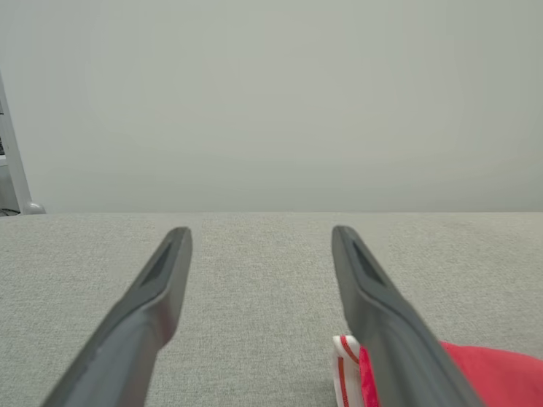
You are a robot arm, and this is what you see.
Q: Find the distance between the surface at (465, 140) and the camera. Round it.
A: 71 centimetres.
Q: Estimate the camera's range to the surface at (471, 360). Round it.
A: 21 centimetres.
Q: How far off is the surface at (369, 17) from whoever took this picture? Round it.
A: 59 centimetres.
